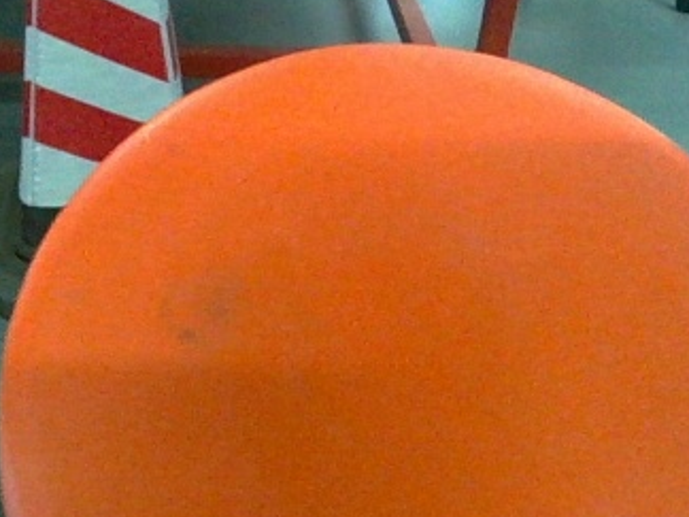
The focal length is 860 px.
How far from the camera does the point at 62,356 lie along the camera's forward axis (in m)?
0.076

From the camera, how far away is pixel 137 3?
886 mm

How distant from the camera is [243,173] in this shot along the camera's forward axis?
80 millimetres

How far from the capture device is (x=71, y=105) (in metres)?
0.917

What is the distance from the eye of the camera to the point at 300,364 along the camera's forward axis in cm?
7.3

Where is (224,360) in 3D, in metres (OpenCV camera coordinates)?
(-0.010, 0.009, 0.074)

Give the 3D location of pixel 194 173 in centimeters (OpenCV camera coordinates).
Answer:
(-1.5, -0.8, 8.1)

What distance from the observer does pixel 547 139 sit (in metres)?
0.082

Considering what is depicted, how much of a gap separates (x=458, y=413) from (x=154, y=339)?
0.027 m

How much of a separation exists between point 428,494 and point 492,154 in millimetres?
31

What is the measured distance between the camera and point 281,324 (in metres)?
0.074

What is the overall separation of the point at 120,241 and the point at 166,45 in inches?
35.13

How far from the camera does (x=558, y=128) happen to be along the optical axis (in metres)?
0.082

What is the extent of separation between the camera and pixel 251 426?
0.072 metres

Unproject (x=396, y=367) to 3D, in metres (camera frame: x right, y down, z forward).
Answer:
(0.004, 0.009, 0.072)
